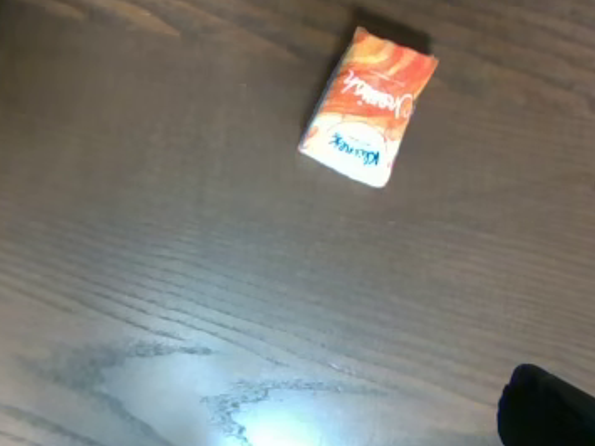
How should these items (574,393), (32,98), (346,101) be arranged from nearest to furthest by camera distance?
(574,393) < (346,101) < (32,98)

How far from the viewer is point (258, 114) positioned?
323 millimetres

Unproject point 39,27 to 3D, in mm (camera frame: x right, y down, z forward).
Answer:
(-160, -121, 317)

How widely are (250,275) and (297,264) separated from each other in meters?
0.029

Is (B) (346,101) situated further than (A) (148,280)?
No

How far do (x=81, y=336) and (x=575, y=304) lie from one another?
11.57 inches

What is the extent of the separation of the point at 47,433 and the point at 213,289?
0.466 feet

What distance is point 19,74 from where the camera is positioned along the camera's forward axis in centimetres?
31.9

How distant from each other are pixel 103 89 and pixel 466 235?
0.767ft

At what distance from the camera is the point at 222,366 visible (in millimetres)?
331

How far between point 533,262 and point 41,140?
0.995ft

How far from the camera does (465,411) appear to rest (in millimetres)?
335

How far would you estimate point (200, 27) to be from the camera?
0.319 meters

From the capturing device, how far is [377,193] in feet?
1.070

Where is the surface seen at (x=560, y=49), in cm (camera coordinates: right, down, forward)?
(14.9, -9.9, 32.3)

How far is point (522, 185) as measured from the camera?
327 mm

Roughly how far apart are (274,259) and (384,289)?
6.7cm

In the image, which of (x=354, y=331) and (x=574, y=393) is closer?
(x=574, y=393)

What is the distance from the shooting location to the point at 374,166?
29.7 cm

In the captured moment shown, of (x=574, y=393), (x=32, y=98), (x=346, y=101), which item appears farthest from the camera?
(x=32, y=98)

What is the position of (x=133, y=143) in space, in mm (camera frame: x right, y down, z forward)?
(-101, -49, 322)

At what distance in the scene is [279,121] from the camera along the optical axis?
1.059 ft
